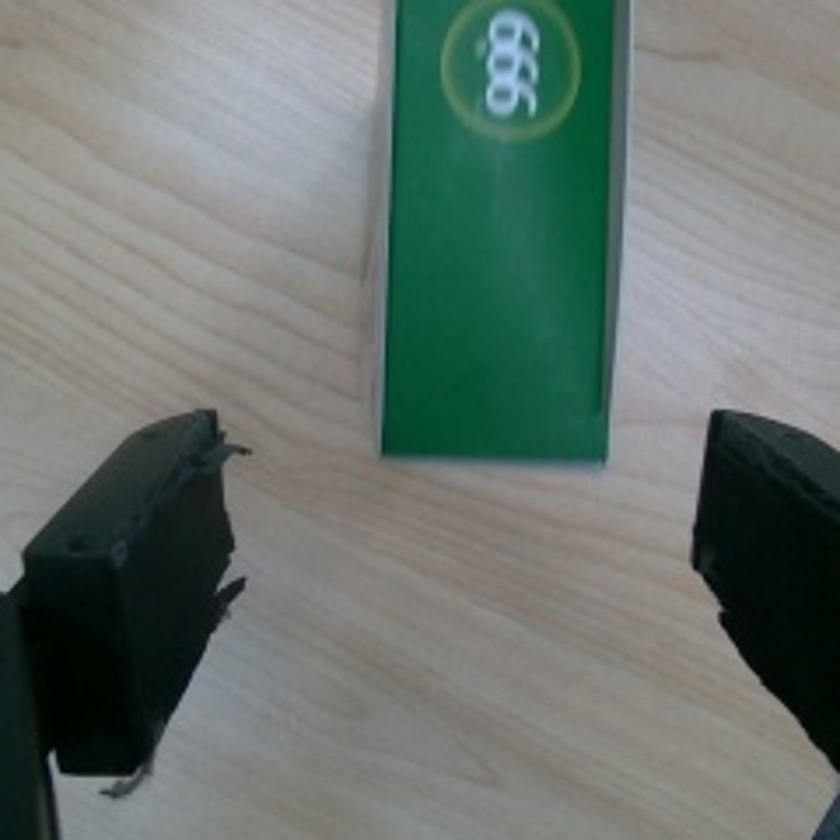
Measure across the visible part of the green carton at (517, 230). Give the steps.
True size ≈ 2.9 cm
Endpoints: (376, 225), (621, 234)
Size in the image = sqrt((621 - 376)^2 + (234 - 225)^2) = 245 px
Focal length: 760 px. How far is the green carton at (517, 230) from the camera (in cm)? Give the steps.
Depth = focal length * true size / size in the image = 760 * 2.9 / 245 = 9.0 cm
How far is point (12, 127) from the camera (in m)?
0.220
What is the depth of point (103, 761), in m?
0.074
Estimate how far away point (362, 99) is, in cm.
22.3
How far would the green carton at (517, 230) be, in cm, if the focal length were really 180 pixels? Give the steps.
Depth = focal length * true size / size in the image = 180 * 2.9 / 245 = 2.1 cm
